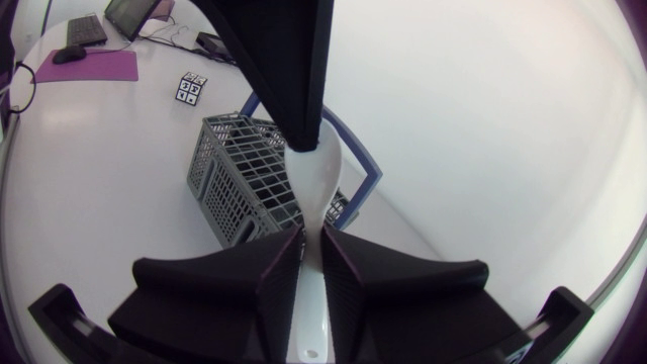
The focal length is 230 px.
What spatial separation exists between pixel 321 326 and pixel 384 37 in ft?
2.603

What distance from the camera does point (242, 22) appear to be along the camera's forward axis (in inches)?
2.55

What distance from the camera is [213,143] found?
10.49 inches

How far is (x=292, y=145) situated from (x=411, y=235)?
2.155 feet

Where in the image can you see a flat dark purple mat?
(91, 66)

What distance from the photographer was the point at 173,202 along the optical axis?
0.969 feet

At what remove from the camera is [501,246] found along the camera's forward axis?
527mm

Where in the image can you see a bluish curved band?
[371,173]

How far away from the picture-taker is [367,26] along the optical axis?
2.206ft

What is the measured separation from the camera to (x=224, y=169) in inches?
10.48

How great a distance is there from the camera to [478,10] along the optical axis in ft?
1.484

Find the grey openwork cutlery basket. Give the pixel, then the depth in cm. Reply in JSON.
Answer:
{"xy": [243, 173], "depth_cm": 25.7}

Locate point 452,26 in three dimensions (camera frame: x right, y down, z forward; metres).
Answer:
(0.434, -0.452, 0.521)

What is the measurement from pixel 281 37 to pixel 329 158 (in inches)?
2.23

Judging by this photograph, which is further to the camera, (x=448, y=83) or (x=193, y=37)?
(x=193, y=37)

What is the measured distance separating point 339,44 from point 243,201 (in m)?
0.711

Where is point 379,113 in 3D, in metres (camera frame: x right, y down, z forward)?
(0.211, -0.183, 0.708)

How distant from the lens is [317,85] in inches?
3.36

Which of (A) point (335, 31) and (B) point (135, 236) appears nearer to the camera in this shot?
(B) point (135, 236)

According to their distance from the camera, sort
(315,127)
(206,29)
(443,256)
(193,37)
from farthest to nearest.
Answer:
(206,29), (193,37), (443,256), (315,127)
